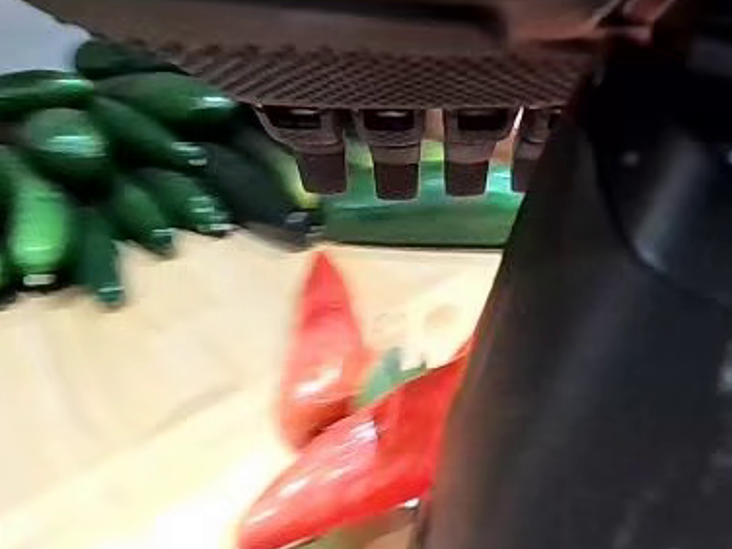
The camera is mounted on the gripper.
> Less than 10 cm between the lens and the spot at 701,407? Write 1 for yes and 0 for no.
1
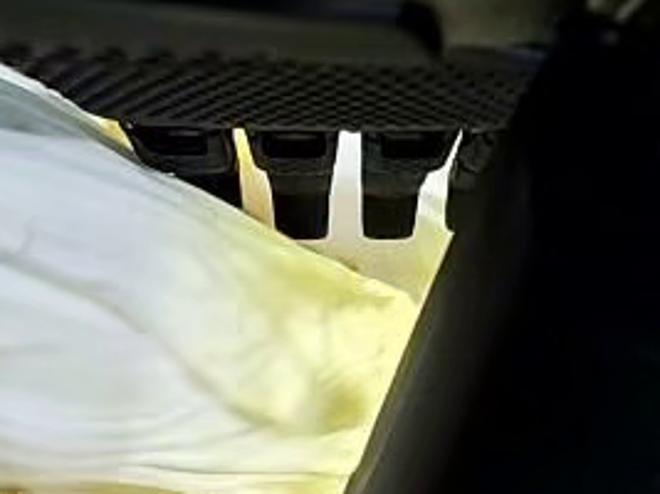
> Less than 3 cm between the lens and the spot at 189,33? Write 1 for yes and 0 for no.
0
